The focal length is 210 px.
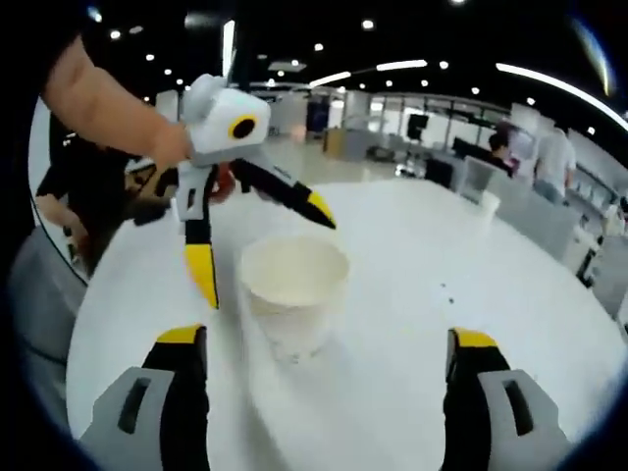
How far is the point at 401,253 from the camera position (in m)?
0.350

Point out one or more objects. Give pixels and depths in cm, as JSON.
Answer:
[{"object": "round white table", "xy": [422, 294], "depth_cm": 26.6}, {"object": "small white container", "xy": [488, 205], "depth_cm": 52.1}]

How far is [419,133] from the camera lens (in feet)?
12.217

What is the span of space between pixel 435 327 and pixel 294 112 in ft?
19.960

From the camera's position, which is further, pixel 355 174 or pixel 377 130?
pixel 377 130

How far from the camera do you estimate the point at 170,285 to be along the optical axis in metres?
0.236

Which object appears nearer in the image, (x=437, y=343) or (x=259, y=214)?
(x=437, y=343)

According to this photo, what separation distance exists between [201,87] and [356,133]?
521.0 centimetres

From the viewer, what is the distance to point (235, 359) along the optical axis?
0.169 metres

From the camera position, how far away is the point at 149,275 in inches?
9.54

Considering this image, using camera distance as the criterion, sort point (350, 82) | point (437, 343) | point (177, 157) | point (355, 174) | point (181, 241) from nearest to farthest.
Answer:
1. point (177, 157)
2. point (437, 343)
3. point (181, 241)
4. point (355, 174)
5. point (350, 82)

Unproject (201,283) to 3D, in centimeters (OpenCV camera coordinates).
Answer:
(-9.9, 3.7, 14.6)

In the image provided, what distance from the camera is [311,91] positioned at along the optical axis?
4665 mm

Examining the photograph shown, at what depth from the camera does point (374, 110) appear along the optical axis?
4699 millimetres

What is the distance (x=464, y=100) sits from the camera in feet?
11.210

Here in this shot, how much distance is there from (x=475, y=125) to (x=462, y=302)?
220.30 inches

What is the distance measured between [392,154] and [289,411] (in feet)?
18.412

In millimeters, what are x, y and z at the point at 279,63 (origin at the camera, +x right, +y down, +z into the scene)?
(-1133, -4502, 3825)
